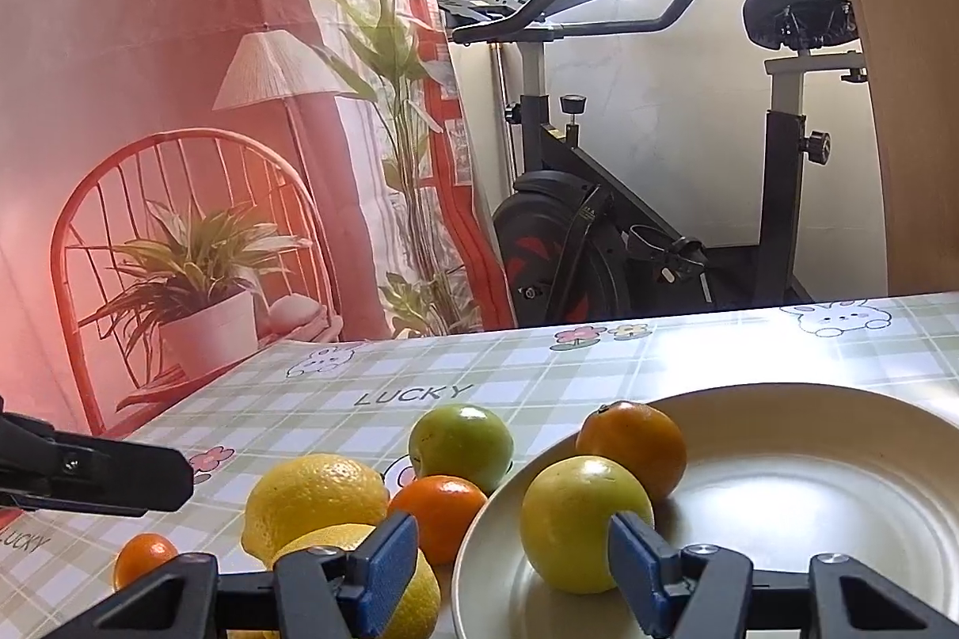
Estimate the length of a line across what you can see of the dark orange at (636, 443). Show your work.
True size ≈ 4.2 cm
Endpoints: (590, 414), (683, 473)
Apparent size = sqrt((683 - 590)^2 + (473 - 414)^2) = 110 px
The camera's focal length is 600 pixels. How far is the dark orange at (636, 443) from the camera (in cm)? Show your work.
Depth = focal length * true size / apparent size = 600 * 4.2 / 110 = 22.9 cm
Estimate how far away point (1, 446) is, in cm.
9.7
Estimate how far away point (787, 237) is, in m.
0.853
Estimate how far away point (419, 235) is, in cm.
106.5
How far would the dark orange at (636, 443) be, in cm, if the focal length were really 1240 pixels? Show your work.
Depth = focal length * true size / apparent size = 1240 * 4.2 / 110 = 47.3 cm
